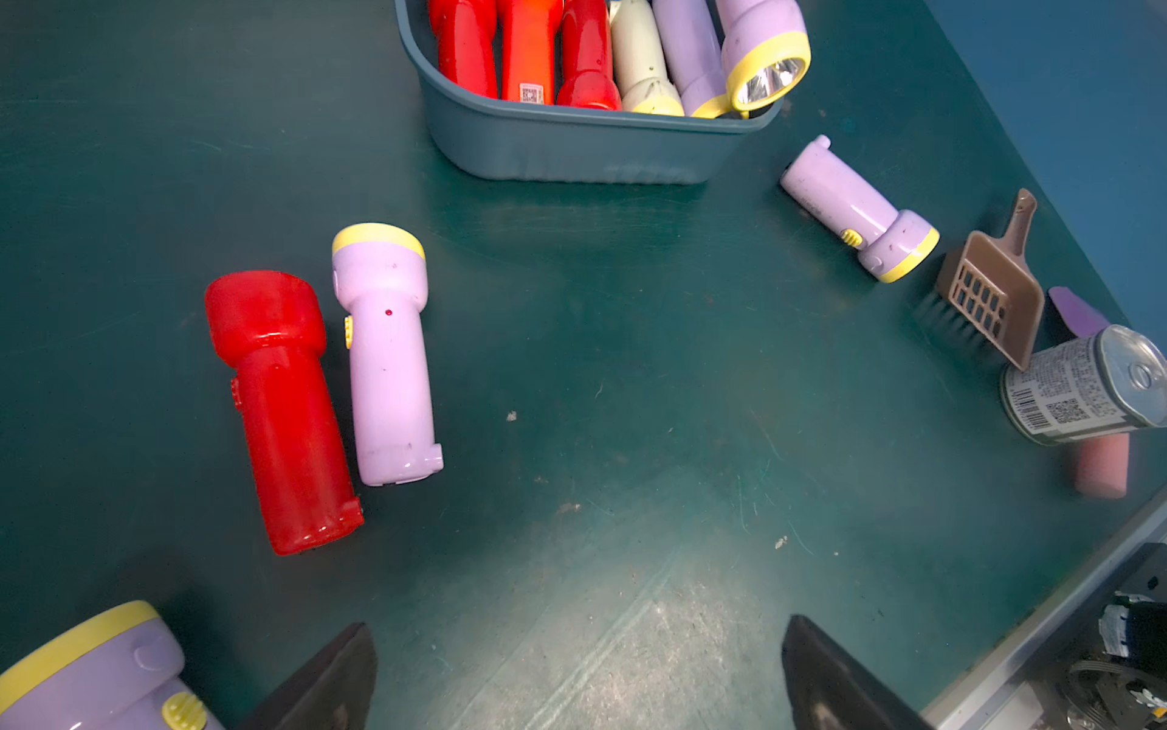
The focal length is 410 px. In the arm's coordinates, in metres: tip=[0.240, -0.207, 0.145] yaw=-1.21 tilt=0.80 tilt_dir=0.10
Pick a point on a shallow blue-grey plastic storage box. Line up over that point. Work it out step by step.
Shallow blue-grey plastic storage box: at (508, 140)
Where the gripper would land: (516, 556)
Error right in the image ≈ -0.018 m
Error up in the image ≈ 0.205 m
Image right, in the arm's axes = (cos(yaw), sin(yaw)) = (cos(-1.21), sin(-1.21)) = (0.353, -0.936)
Image up, in the arm's axes = (-sin(yaw), cos(yaw)) = (0.936, 0.353)
Move = error right * image right + error up * image up = -0.018 * (0.353, -0.936) + 0.205 * (0.936, 0.353) = (0.186, 0.089) m
Target = tip + move = (0.240, -0.207) + (0.186, 0.089) = (0.426, -0.118) m
Distance to move = sqrt(0.186^2 + 0.089^2) = 0.206 m
Already lined up (within 0.02 m)? 0.206 >= 0.02, so no
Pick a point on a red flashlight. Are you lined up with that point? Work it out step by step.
Red flashlight: at (265, 317)
Where the gripper would land: (516, 556)
Error right in the image ≈ -0.118 m
Error up in the image ≈ 0.098 m
Image right, in the arm's axes = (cos(yaw), sin(yaw)) = (cos(-1.21), sin(-1.21)) = (0.353, -0.936)
Image up, in the arm's axes = (-sin(yaw), cos(yaw)) = (0.936, 0.353)
Move = error right * image right + error up * image up = -0.118 * (0.353, -0.936) + 0.098 * (0.936, 0.353) = (0.050, 0.145) m
Target = tip + move = (0.240, -0.207) + (0.050, 0.145) = (0.290, -0.062) m
Distance to move = sqrt(0.050^2 + 0.145^2) = 0.153 m
Lined up (within 0.02 m)? 0.153 >= 0.02, so no
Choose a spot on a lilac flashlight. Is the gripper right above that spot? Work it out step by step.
Lilac flashlight: at (893, 236)
Where the gripper would land: (516, 556)
Error right in the image ≈ 0.270 m
Error up in the image ≈ 0.204 m
Image right, in the arm's axes = (cos(yaw), sin(yaw)) = (cos(-1.21), sin(-1.21)) = (0.353, -0.936)
Image up, in the arm's axes = (-sin(yaw), cos(yaw)) = (0.936, 0.353)
Move = error right * image right + error up * image up = 0.270 * (0.353, -0.936) + 0.204 * (0.936, 0.353) = (0.286, -0.181) m
Target = tip + move = (0.240, -0.207) + (0.286, -0.181) = (0.526, -0.388) m
Distance to move = sqrt(0.286^2 + (-0.181)^2) = 0.338 m
Lined up (within 0.02 m)? 0.338 >= 0.02, so no
